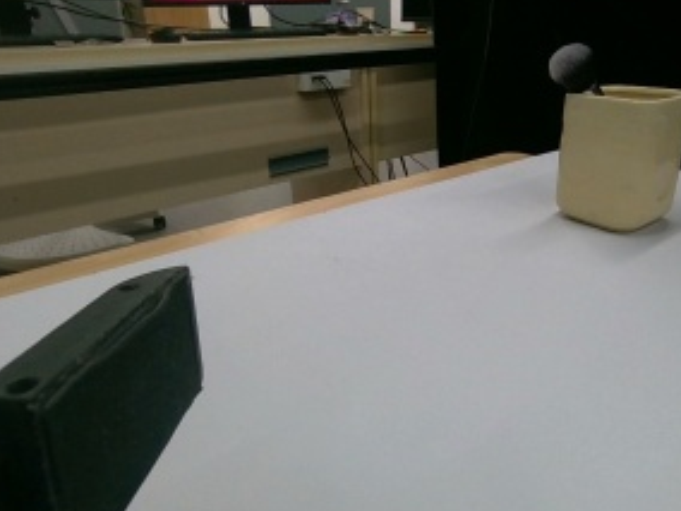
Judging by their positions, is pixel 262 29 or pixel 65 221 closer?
pixel 65 221

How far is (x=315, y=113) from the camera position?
159.3 centimetres

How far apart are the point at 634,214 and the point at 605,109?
88 millimetres

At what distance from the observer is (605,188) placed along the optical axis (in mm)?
402

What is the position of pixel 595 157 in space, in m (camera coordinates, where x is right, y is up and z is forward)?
(0.206, 0.080, 0.400)

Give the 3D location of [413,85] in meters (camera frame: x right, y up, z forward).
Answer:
(0.247, 0.569, 1.718)

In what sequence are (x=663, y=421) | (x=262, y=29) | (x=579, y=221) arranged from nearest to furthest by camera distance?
(x=663, y=421) < (x=579, y=221) < (x=262, y=29)

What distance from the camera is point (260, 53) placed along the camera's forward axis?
120.9cm

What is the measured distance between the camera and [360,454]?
0.22 m

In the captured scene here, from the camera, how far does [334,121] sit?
163.8 centimetres

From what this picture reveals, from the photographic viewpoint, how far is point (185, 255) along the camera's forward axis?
0.43 m

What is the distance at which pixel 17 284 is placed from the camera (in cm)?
44.2

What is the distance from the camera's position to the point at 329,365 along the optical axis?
27.8 centimetres

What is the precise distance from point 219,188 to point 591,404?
1.40 meters

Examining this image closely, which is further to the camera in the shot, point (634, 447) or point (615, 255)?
point (615, 255)

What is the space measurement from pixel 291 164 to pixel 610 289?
136.1cm

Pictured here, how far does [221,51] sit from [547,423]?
118.3cm

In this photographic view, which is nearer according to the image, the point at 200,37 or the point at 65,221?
the point at 65,221

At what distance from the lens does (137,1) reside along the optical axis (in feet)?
5.33

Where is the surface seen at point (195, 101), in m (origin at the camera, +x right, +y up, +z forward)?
(-0.374, 0.401, 1.399)

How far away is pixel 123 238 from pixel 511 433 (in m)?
1.80

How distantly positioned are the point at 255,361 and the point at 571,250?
0.835 ft

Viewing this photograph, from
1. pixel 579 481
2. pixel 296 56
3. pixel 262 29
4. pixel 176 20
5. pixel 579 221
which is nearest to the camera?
pixel 579 481
